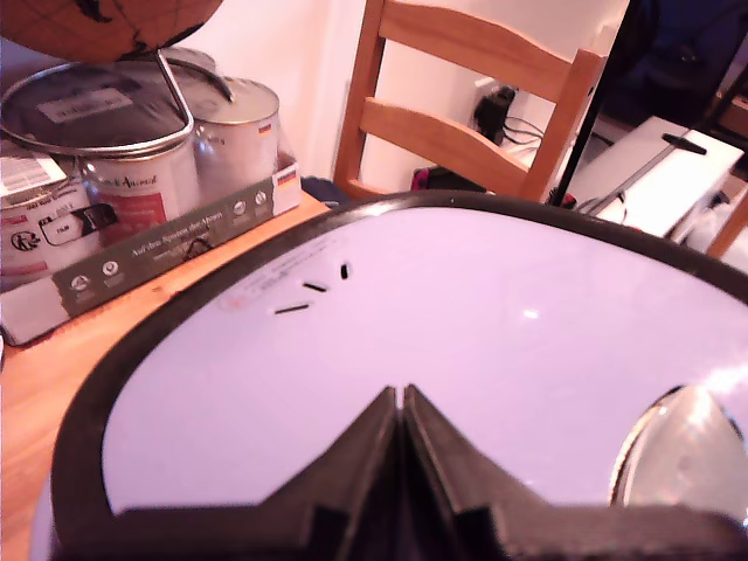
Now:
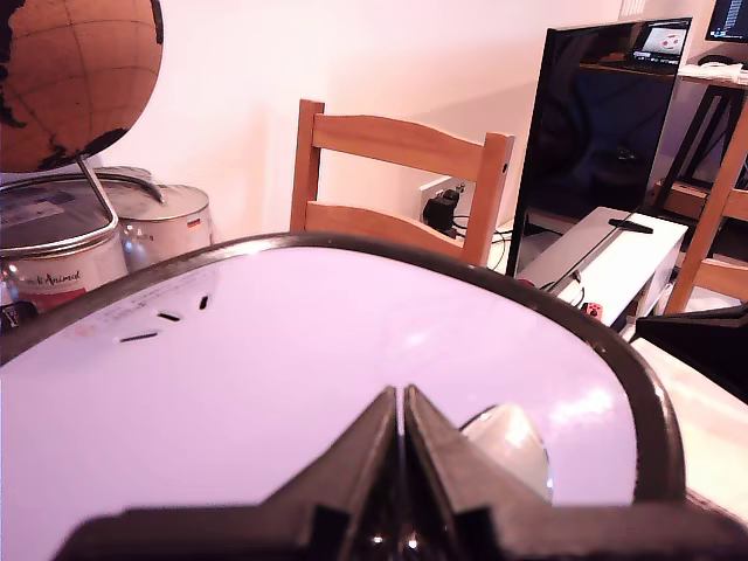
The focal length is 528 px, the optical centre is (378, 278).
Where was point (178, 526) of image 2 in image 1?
on the gripper
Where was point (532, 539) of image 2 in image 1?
on the gripper
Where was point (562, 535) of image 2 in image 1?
on the gripper
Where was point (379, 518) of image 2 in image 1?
on the gripper
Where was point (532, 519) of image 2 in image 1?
on the gripper
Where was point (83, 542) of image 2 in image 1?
on the gripper
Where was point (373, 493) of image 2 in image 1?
on the gripper
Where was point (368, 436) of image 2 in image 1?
on the gripper
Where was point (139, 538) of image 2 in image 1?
on the gripper
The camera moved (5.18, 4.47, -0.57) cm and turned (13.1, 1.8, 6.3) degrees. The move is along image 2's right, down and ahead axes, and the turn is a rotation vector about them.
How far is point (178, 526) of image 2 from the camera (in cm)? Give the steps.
Match in image 1: it moves with the camera, so can't triangulate
Depth ≈ 5.6 cm
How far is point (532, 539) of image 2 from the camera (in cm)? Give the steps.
Match in image 1: it moves with the camera, so can't triangulate
Depth ≈ 5.3 cm
